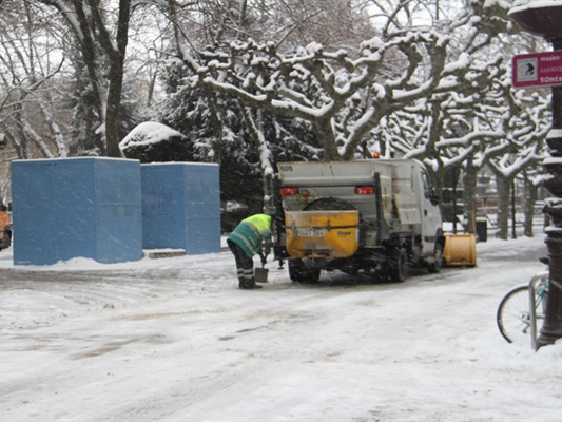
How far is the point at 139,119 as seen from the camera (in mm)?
50688

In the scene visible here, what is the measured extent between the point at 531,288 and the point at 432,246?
36.5 ft

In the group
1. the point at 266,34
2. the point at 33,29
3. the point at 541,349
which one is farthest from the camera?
the point at 266,34

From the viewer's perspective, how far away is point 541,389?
7.25 meters

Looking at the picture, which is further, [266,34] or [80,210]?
[266,34]

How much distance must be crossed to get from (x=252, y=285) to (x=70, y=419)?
9808 mm

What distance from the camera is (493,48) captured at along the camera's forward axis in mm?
44679

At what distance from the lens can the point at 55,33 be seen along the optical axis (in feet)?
95.7

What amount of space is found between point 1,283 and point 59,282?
3.77 feet

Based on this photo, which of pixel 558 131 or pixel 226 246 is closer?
pixel 558 131

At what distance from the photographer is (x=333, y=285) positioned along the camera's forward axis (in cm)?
1723

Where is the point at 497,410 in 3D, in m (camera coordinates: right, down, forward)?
(1.61, 1.49, 6.58)

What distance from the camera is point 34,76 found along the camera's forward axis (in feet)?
152

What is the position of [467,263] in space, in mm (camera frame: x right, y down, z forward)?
(4569, 1278, 21630)

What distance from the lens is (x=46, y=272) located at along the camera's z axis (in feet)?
67.1

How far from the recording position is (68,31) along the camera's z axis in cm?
2909

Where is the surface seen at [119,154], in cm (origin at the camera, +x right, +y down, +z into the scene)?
(-471, -165, 2573)

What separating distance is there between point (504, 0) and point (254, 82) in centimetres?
744

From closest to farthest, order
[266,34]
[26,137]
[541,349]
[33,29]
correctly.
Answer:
[541,349] → [33,29] → [266,34] → [26,137]

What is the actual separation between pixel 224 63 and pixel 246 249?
12006 millimetres

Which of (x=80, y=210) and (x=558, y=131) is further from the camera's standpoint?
(x=80, y=210)

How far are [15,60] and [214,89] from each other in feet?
92.7

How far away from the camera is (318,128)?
2590 cm
